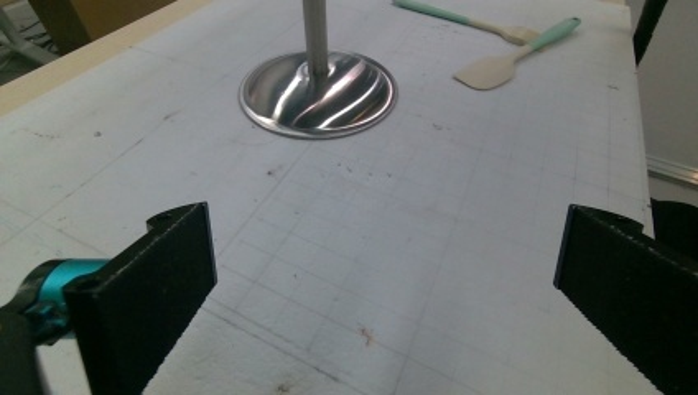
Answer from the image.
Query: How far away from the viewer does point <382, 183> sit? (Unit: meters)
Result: roughly 0.263 meters
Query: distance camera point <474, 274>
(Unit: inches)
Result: roughly 8.5 inches
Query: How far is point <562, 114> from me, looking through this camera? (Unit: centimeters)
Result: roughly 32.2 centimeters
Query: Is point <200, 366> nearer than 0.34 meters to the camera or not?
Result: yes
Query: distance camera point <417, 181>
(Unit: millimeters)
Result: roughly 264 millimeters
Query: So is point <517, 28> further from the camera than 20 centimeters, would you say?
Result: yes
